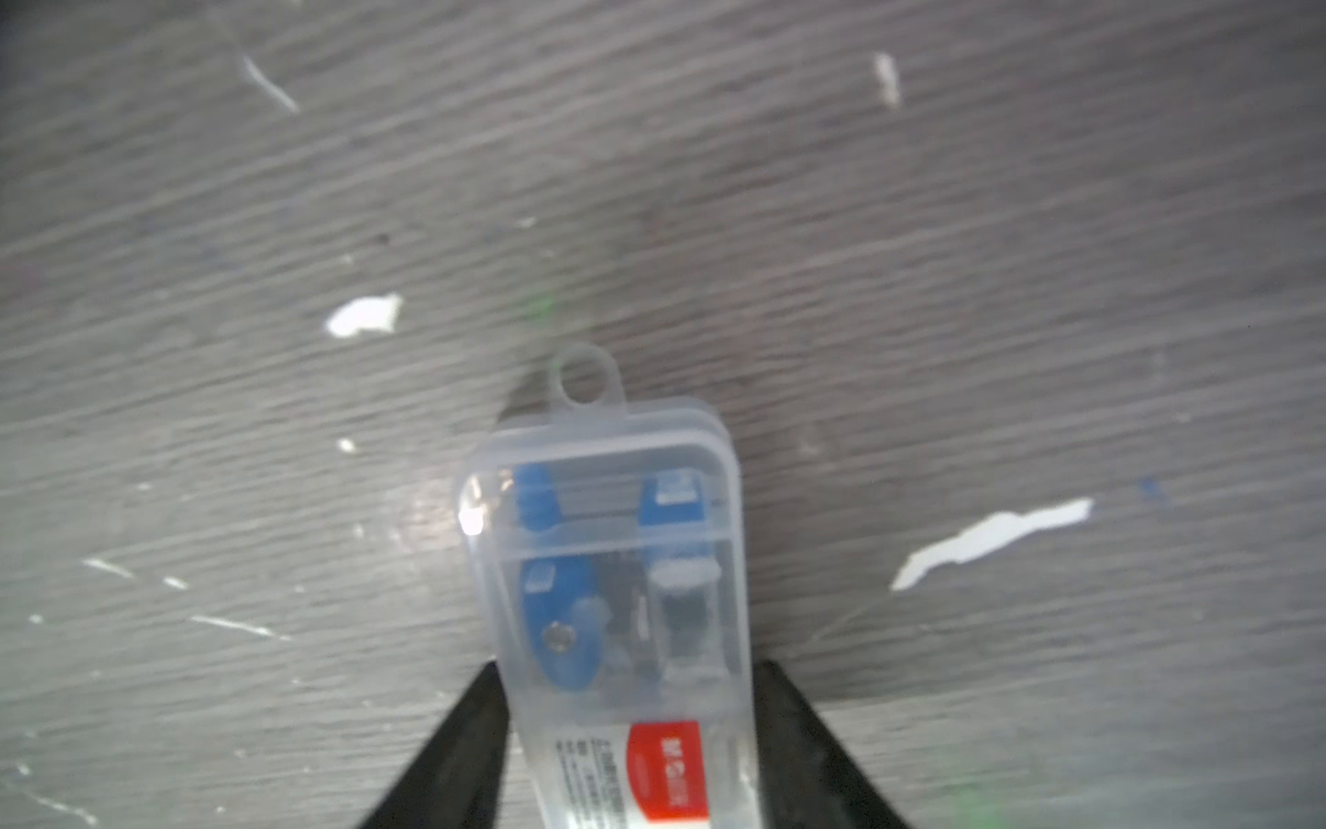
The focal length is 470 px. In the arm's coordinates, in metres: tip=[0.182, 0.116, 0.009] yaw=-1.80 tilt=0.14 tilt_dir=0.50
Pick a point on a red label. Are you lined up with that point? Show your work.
Red label: at (665, 755)
Spot straight below the gripper: (633, 681)
Error right in the image ≈ 0.007 m
Error up in the image ≈ 0.004 m
Image right, in the arm's axes = (cos(yaw), sin(yaw)) = (cos(-1.80), sin(-1.80)) = (-0.227, -0.974)
Image up, in the arm's axes = (-sin(yaw), cos(yaw)) = (0.974, -0.227)
Move = error right * image right + error up * image up = 0.007 * (-0.227, -0.974) + 0.004 * (0.974, -0.227) = (0.002, -0.008) m
New position = tip + move = (0.182, 0.116) + (0.002, -0.008) = (0.184, 0.108) m
Length of the move = sqrt(0.002^2 + (-0.008)^2) = 0.008 m
Lined up (within 0.02 m)? 0.008 < 0.02, so yes
